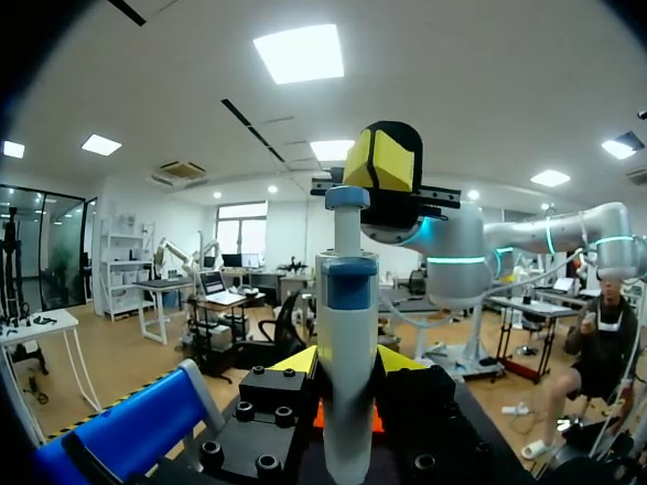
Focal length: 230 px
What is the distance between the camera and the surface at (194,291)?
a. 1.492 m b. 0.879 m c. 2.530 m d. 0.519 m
c
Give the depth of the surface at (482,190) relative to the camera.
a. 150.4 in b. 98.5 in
a
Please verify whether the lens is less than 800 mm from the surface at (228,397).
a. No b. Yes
a
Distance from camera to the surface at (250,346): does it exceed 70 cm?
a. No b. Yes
b
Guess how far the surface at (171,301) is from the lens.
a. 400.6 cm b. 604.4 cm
a
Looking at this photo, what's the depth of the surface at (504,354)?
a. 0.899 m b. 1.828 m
b
